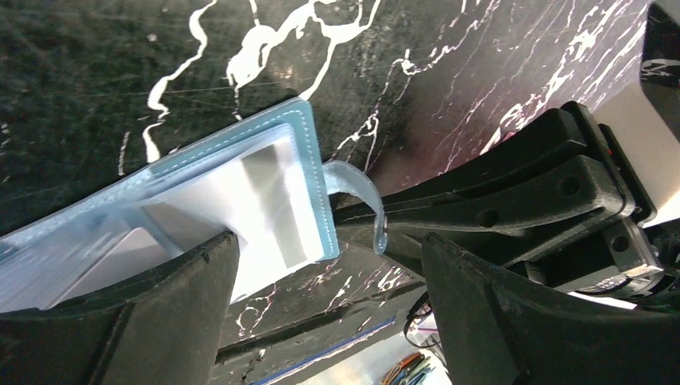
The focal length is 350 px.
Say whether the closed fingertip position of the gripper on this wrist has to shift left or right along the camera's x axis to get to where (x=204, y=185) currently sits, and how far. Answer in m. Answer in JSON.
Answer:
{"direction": "left", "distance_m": 0.044}

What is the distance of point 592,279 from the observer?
0.478 feet

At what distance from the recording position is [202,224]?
13.3 centimetres

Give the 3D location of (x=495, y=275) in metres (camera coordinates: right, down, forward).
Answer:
(0.044, 0.022, 0.094)

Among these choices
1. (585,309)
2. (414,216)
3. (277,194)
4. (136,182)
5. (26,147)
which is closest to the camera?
(585,309)

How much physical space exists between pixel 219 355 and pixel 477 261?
223 mm

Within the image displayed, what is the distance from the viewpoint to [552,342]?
0.060 meters

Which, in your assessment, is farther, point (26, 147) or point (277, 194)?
point (277, 194)

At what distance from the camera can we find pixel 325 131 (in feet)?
0.487

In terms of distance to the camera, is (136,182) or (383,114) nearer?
(136,182)

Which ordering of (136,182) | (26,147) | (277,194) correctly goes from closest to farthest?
(26,147), (136,182), (277,194)

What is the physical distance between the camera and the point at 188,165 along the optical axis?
0.116 m

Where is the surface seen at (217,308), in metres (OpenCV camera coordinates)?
(-0.041, 0.040, 0.123)

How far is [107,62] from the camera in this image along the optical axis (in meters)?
0.085

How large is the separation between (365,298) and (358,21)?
28.7 centimetres

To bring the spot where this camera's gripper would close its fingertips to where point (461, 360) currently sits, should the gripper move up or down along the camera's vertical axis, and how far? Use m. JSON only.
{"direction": "down", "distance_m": 0.032}

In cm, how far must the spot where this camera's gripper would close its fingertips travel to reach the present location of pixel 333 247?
4.6

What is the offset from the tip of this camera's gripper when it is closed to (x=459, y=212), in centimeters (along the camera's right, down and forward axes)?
(6.0, -1.0, 1.0)

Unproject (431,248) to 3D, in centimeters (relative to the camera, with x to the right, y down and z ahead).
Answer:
(3.8, 2.0, 13.4)

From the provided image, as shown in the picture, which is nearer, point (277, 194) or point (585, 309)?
point (585, 309)

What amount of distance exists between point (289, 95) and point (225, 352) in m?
0.216

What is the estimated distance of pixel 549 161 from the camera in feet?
0.478

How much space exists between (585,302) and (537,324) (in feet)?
0.063

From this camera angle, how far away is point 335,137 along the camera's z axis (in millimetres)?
155

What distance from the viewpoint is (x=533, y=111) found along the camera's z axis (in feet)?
0.919

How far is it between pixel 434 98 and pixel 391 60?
0.047 metres

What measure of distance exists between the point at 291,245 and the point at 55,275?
9.5 cm
